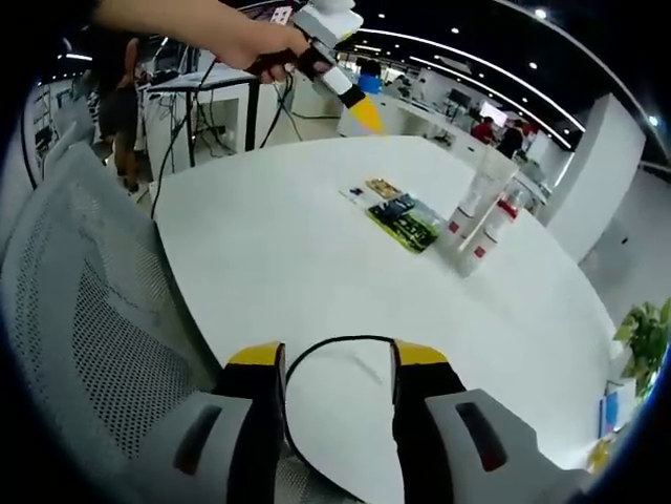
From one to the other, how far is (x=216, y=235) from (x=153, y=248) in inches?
3.82

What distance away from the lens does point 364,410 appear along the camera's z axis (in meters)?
0.167

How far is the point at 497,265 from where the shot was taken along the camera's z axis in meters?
0.386

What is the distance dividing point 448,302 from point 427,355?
23.2 centimetres

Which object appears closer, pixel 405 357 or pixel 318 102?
pixel 405 357

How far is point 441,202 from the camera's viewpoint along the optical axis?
51.1 cm

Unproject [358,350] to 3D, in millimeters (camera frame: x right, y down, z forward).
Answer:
(21, 105, 212)

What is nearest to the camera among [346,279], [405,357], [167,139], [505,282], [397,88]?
[405,357]

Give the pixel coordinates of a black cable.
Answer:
(359, 338)

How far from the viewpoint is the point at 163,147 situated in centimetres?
116.2

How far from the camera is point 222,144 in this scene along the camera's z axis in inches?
71.14

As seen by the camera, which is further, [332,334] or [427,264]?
[427,264]

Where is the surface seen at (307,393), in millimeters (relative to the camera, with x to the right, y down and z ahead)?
(-27, 132, 169)

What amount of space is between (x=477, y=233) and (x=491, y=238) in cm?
2.3

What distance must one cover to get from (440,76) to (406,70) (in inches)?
34.36

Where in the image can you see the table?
[273,252]

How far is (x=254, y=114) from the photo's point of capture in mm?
634

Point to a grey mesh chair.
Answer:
(95, 315)

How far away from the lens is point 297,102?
3.149 metres

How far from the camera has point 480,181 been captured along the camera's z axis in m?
0.274
